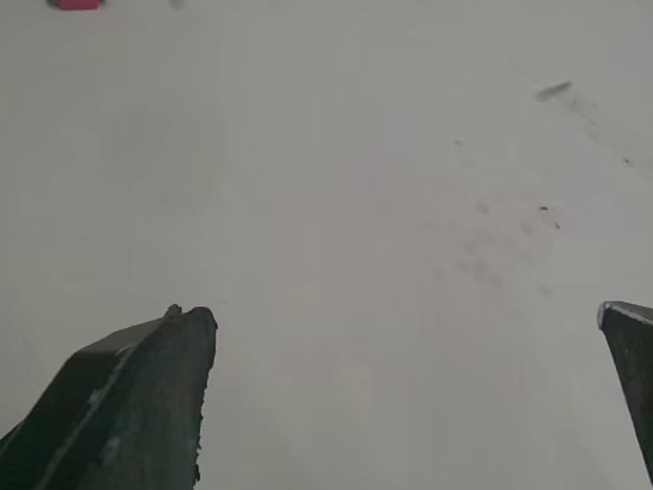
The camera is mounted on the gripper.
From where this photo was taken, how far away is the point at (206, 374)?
101 mm
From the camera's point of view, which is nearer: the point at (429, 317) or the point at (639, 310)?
the point at (639, 310)
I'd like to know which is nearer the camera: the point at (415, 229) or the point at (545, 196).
the point at (415, 229)
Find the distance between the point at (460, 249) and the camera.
238 mm
